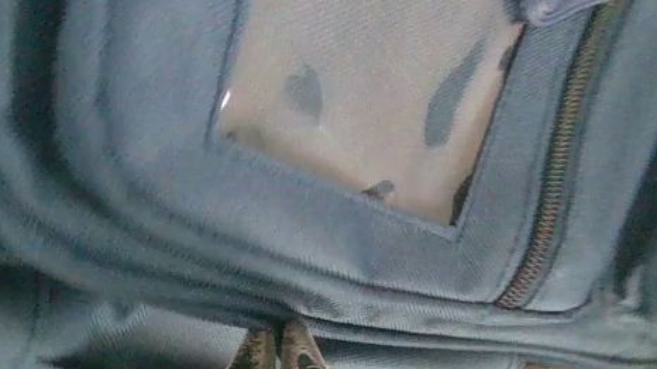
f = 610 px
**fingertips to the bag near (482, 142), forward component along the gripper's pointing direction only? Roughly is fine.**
0.05m

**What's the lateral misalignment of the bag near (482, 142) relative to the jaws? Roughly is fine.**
Right 0.06m

